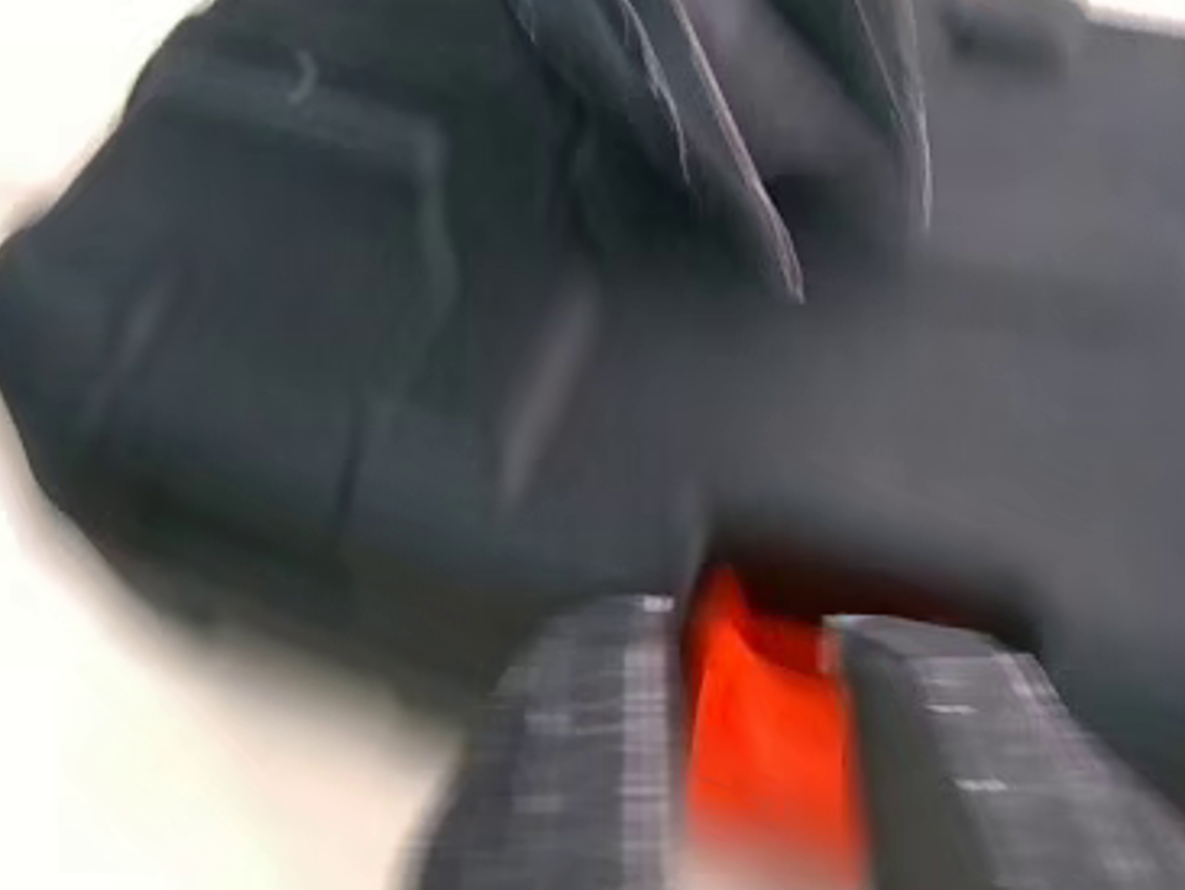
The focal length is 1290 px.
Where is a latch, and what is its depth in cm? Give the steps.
Position in the image: (762, 729)
Endpoints: (775, 613), (775, 862)
Size in the image = 862 − 613 = 249 px
Actual size ≈ 2.7 cm
Distance from the camera = focal length × actual size ÷ size in the image = 1290 × 2.7 ÷ 249 = 14.0 cm
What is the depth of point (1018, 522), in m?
0.132
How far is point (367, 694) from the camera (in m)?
0.189
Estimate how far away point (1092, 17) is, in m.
0.187
